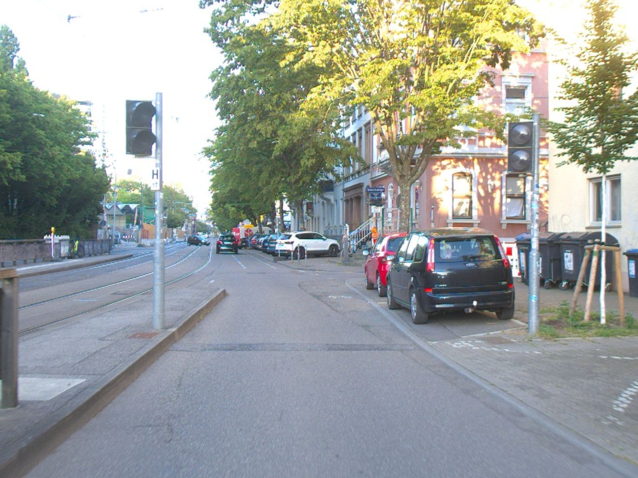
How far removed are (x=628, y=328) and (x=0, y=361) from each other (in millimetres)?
9001

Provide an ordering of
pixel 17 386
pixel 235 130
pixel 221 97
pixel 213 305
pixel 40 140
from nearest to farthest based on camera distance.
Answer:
pixel 17 386 → pixel 213 305 → pixel 221 97 → pixel 235 130 → pixel 40 140

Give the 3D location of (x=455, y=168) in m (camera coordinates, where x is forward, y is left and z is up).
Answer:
(34.91, -6.25, 3.06)

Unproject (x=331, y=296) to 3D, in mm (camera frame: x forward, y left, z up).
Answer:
(19432, -327, -1387)

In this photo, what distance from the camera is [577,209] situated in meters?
21.6

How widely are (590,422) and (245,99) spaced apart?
4082 cm

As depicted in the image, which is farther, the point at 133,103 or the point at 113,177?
the point at 113,177

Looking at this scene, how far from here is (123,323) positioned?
1159 cm

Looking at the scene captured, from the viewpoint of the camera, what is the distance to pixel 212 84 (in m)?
45.9

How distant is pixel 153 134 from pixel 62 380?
466 cm

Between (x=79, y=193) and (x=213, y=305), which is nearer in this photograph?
(x=213, y=305)

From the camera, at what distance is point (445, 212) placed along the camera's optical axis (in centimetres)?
3488

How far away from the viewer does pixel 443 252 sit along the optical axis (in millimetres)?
13243

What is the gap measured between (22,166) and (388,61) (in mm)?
38173

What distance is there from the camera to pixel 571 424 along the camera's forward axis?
623 cm

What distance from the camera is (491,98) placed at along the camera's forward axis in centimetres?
3508

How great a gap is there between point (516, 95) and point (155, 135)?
27931 millimetres

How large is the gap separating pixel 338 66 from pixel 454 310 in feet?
44.1

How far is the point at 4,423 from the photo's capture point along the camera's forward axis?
18.3ft

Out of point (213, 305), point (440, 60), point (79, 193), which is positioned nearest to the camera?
point (213, 305)

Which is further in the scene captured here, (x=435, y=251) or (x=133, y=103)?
(x=435, y=251)

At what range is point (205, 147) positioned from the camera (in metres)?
62.8

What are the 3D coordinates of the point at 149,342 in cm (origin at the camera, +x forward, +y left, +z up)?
(967, 212, -124)
